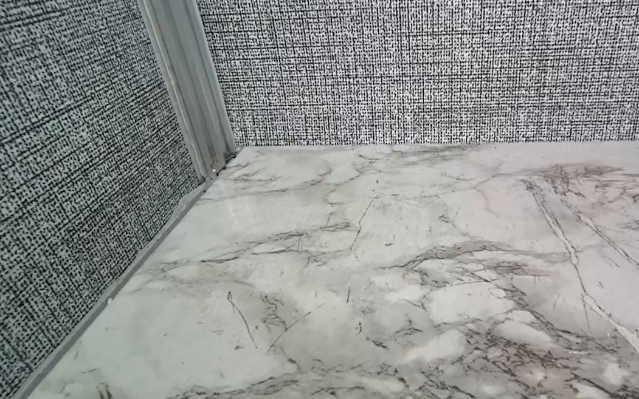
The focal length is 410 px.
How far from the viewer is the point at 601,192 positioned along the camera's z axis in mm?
331

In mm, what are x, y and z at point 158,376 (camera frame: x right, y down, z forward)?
(-91, 98, 266)

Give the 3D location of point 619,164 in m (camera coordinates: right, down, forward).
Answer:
(0.304, -0.033, 0.361)

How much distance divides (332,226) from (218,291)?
0.10 meters

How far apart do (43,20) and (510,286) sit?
41.8 cm

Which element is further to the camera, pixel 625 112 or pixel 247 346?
pixel 625 112

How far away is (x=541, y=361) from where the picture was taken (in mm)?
216

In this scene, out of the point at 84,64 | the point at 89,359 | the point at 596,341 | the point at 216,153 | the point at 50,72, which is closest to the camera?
the point at 596,341

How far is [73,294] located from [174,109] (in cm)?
22.3

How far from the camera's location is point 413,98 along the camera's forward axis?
19.40 inches

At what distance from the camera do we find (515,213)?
0.33 metres

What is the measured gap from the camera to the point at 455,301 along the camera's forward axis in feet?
0.86

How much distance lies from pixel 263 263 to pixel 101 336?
109 millimetres

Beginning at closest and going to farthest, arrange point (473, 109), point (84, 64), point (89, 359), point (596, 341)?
point (596, 341) < point (89, 359) < point (84, 64) < point (473, 109)

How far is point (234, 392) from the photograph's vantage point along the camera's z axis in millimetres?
245

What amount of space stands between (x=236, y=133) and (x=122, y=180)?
15.7cm

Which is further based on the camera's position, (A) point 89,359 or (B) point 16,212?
(B) point 16,212

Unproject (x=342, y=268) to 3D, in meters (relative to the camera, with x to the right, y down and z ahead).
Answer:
(0.021, 0.049, 0.311)

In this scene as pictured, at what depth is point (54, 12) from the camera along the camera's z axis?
1.302 feet

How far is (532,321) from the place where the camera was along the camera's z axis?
0.24m

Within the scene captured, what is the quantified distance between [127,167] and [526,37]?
1.481 feet

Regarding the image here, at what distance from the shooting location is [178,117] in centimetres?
53.8

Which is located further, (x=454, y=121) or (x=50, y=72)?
(x=454, y=121)
